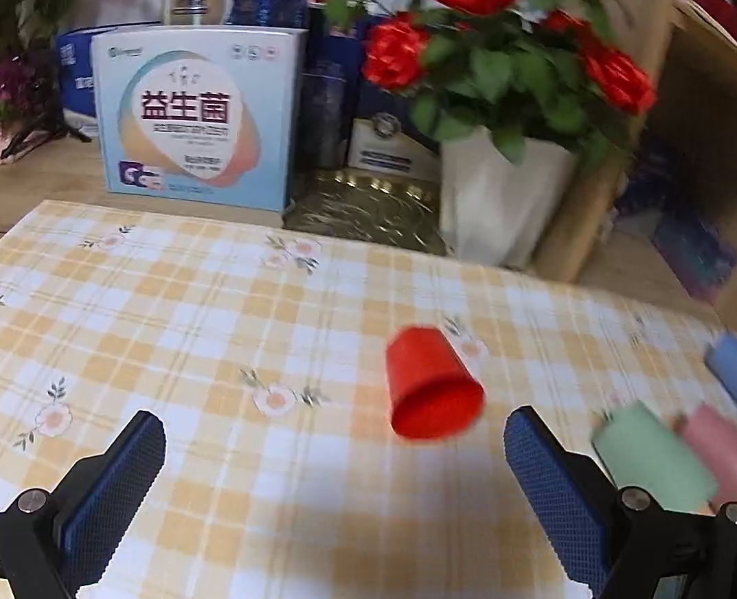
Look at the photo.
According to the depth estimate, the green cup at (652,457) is 9.6 in from the camera.
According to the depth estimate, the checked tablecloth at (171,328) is 12.8 in from the camera.
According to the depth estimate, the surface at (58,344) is 11.1 in from the camera.
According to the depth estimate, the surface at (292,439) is 10.8 in from the camera.
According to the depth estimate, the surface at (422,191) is 25.8 in from the camera.
